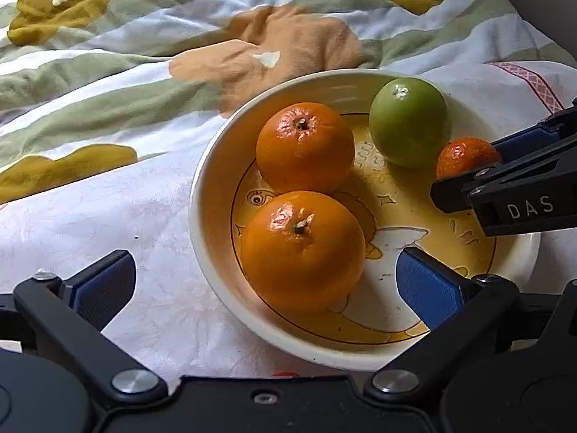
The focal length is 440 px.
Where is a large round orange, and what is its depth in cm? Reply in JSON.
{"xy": [303, 244], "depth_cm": 19.7}
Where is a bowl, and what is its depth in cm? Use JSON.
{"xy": [366, 329], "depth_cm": 21.5}
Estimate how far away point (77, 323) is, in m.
0.079
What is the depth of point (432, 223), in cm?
25.1
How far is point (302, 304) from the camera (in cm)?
20.3
